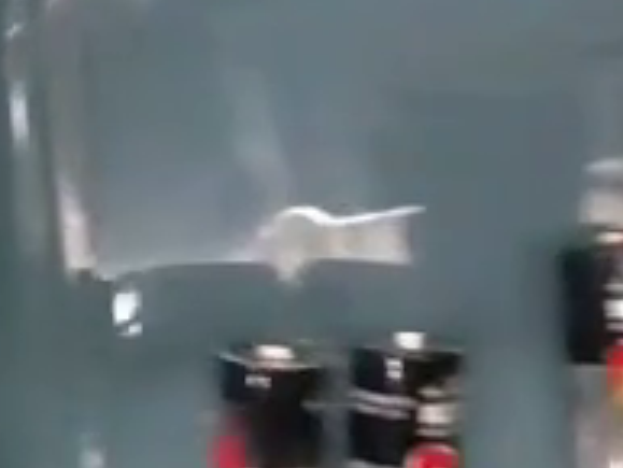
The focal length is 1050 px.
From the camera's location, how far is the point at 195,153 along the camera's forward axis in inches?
5.71

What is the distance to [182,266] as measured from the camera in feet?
0.48

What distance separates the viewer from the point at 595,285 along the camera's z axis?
12.9cm

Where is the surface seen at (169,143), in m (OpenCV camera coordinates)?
(-0.018, -0.012, 0.145)

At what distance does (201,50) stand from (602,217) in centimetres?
5.7

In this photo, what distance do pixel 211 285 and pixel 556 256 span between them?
1.84 inches

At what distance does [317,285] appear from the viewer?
0.14m

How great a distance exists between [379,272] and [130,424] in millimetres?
41

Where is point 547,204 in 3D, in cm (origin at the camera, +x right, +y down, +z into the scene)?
(3.2, -0.4, 13.8)

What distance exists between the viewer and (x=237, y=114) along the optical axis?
0.472ft

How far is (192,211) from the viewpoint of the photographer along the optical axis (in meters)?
0.15

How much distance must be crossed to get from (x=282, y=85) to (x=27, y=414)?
57 mm

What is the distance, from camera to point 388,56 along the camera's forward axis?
0.14m

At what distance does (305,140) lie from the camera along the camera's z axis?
0.14 m

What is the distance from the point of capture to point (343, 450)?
0.14 meters

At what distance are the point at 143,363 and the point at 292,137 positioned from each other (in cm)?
3.7

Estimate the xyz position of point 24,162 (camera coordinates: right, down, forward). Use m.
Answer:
(-0.037, -0.009, 0.147)
